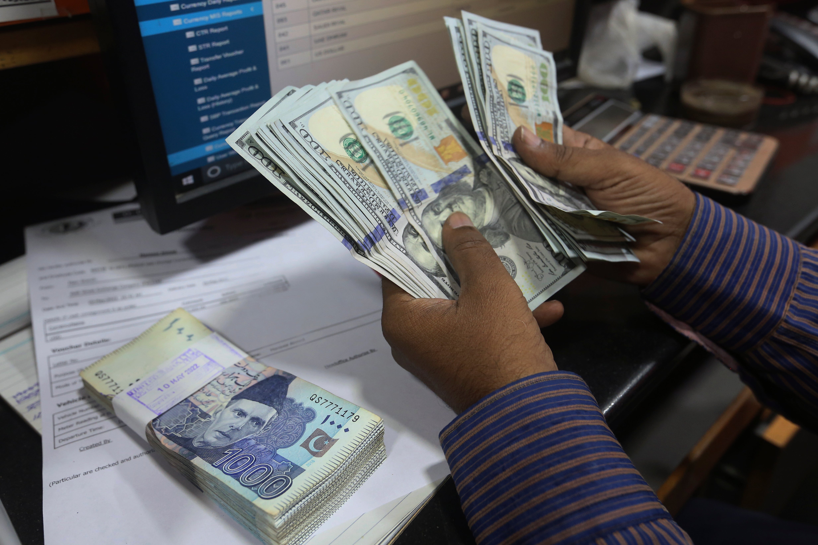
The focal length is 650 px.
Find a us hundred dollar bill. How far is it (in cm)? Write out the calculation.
Pixel: (447, 174)
Edge pixels: (358, 81), (557, 289)
Apparent size = sqrt((557 - 358)^2 + (289 - 81)^2) = 288 px
Physical size ≈ 15.0 cm
Distance = focal length * physical size / apparent size = 650 * 15.0 / 288 = 33.9 cm
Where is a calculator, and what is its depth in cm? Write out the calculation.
Pixel: (678, 144)
Edge pixels: (567, 111), (765, 168)
Apparent size = sqrt((765 - 567)^2 + (168 - 111)^2) = 206 px
Physical size ≈ 15.9 cm
Distance = focal length * physical size / apparent size = 650 * 15.9 / 206 = 50.2 cm
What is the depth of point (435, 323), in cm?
28.0
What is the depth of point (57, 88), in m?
0.392
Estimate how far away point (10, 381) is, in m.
0.319
